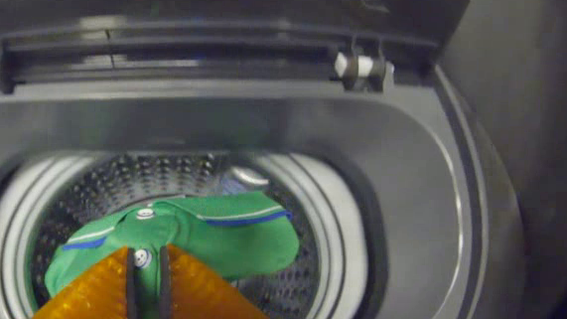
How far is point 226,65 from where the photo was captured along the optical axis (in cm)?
18.1

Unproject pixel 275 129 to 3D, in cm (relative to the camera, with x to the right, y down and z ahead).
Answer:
(-0.5, -2.3, 22.0)

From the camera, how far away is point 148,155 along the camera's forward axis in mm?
217

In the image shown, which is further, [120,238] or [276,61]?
[276,61]

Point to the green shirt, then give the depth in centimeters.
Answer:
(203, 235), 13.9 centimeters

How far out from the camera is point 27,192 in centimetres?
17.9

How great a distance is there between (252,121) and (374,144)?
0.09 meters

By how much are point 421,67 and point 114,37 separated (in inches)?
8.81

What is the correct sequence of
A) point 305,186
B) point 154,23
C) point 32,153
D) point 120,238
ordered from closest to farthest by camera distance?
point 120,238
point 154,23
point 32,153
point 305,186

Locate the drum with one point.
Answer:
(163, 180)

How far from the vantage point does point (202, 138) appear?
0.691 feet

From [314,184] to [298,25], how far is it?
0.13m

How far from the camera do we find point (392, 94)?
20.8 cm

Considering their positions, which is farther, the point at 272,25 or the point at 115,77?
the point at 272,25

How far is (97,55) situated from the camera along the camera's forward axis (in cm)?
15.0

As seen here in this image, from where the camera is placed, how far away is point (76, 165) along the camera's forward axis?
199 mm

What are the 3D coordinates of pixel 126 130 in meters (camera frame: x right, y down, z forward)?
(-0.097, -0.020, 0.181)

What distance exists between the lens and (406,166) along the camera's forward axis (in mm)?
208

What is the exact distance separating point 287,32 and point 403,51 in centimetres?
9.8
